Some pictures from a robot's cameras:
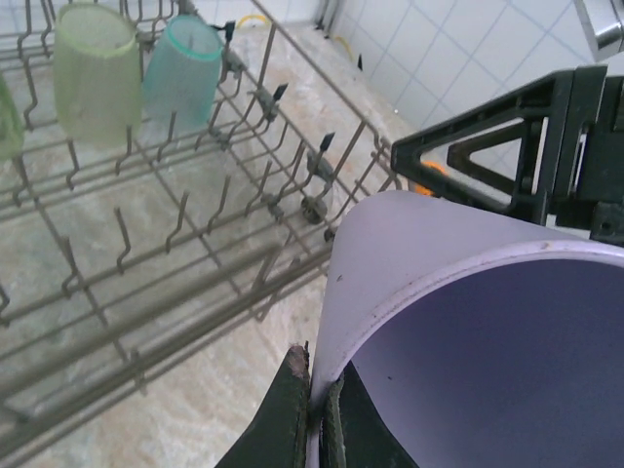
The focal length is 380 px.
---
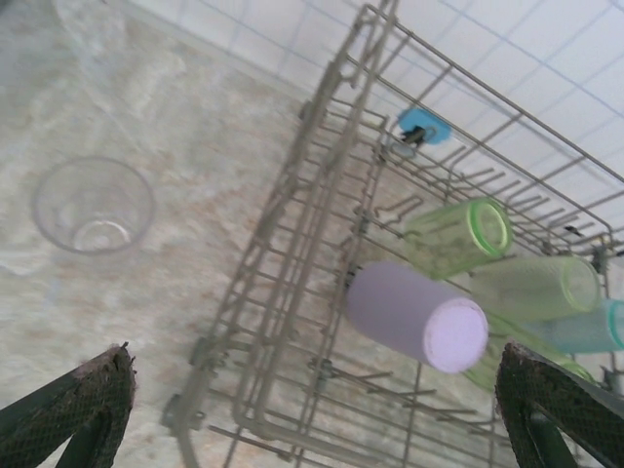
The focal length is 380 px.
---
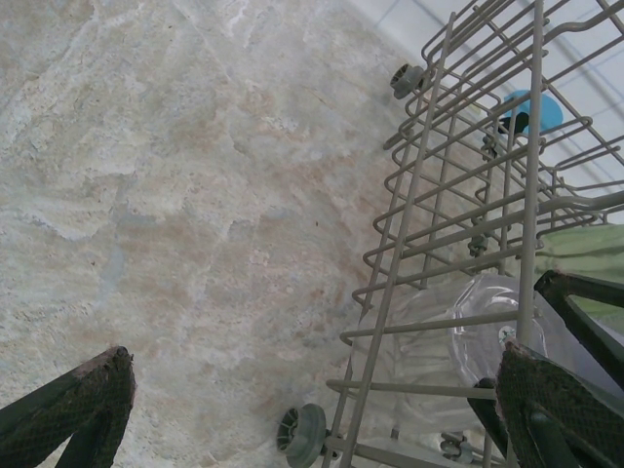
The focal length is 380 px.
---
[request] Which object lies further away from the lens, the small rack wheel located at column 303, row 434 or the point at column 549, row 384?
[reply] Looking at the small rack wheel located at column 303, row 434 and the point at column 549, row 384, the one further back is the small rack wheel located at column 303, row 434.
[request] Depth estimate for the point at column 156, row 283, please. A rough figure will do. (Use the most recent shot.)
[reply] The point at column 156, row 283 appears at a camera distance of 226 millimetres.
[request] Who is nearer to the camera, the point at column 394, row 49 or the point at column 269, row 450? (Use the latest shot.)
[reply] The point at column 394, row 49 and the point at column 269, row 450 differ in depth, and the closer of them is the point at column 269, row 450.
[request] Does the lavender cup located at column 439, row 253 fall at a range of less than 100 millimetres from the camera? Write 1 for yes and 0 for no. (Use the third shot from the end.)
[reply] 1
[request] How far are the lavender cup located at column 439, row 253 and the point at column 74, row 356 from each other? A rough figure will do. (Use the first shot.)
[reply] Straight-line distance, the lavender cup located at column 439, row 253 to the point at column 74, row 356: 340 millimetres.
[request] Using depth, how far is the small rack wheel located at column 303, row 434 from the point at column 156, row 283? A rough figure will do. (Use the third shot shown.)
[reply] The small rack wheel located at column 303, row 434 and the point at column 156, row 283 sit about 122 millimetres from each other.
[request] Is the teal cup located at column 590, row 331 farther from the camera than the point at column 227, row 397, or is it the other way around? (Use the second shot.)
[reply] Of the pair the teal cup located at column 590, row 331 and the point at column 227, row 397, the one farther out is the teal cup located at column 590, row 331.
